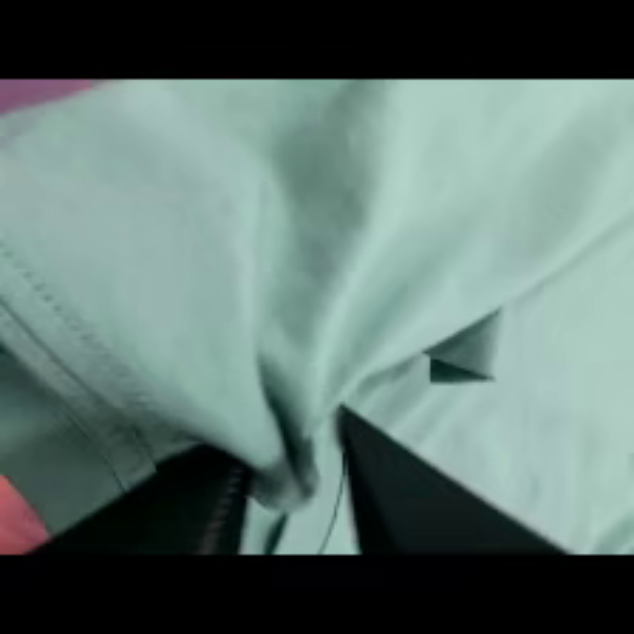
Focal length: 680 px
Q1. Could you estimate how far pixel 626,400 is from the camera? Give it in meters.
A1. Pixel 626,400 sits 0.330 m from the camera.

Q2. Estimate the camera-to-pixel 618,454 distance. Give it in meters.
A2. The camera sees pixel 618,454 at a depth of 0.340 m.

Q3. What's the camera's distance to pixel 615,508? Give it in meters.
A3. Relative to the camera, pixel 615,508 sits at a depth of 0.354 m.

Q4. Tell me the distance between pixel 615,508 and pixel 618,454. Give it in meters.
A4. Straight-line distance, pixel 615,508 to pixel 618,454: 0.034 m.

